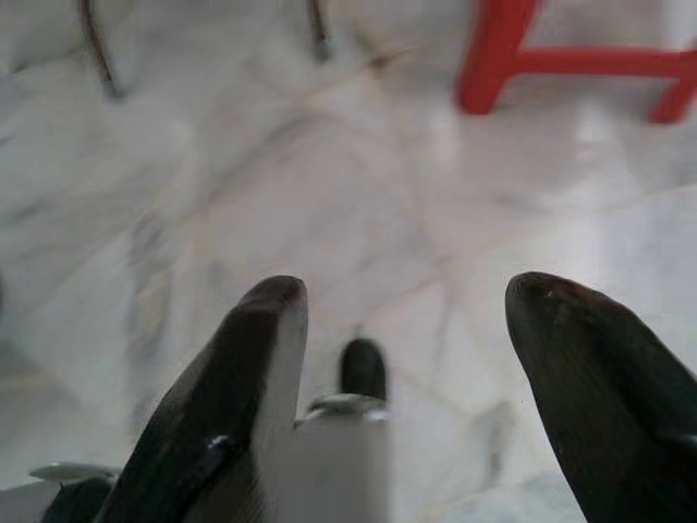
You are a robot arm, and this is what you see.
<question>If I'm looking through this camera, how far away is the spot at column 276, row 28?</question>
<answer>0.819 m.</answer>
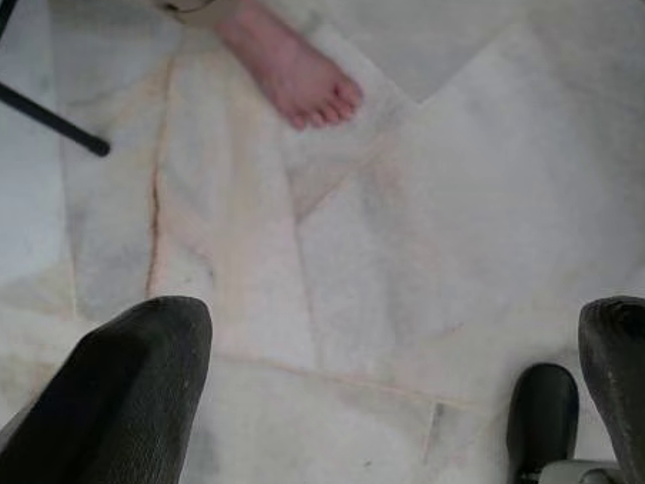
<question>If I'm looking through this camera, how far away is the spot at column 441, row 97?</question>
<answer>0.683 m.</answer>
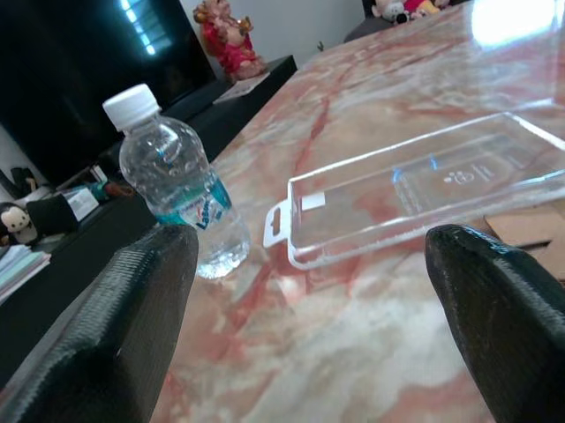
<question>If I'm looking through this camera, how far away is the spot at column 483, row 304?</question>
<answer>0.072 m.</answer>
